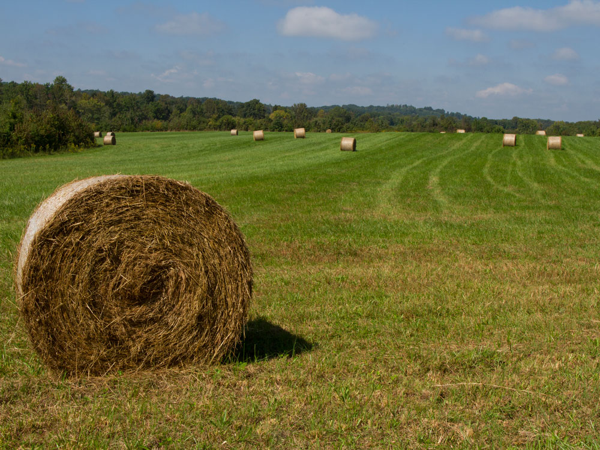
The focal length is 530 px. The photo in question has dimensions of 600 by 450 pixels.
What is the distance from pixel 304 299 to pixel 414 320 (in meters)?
1.48

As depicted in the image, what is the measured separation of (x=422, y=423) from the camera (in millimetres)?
4047

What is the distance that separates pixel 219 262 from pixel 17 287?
178cm

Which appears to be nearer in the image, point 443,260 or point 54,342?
point 54,342

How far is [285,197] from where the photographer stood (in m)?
15.4

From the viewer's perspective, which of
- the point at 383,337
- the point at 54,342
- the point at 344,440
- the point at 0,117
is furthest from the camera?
the point at 0,117

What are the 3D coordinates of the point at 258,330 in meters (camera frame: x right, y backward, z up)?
(-0.46, -5.98, -1.19)

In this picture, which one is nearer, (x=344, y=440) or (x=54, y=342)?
(x=344, y=440)

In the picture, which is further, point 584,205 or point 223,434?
point 584,205

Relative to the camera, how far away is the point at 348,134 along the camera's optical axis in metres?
51.9

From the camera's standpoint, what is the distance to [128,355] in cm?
491

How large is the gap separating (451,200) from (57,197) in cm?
1260

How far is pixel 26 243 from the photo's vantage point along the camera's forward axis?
15.2 ft

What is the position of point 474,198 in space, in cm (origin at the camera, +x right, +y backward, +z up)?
(516, -1571, 77)

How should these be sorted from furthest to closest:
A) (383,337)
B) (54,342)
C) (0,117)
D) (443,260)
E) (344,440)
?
(0,117)
(443,260)
(383,337)
(54,342)
(344,440)

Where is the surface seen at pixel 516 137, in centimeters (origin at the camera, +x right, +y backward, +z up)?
(1705, -4181, 693)

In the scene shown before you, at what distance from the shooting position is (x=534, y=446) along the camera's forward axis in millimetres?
3762

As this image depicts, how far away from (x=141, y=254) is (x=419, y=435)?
2859 millimetres

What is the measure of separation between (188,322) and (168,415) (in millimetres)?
1048

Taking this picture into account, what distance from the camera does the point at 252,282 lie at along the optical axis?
5.35 metres

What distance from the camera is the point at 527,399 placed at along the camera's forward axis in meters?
4.36

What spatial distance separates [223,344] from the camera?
5.14 meters

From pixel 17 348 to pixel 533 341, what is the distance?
17.3 ft
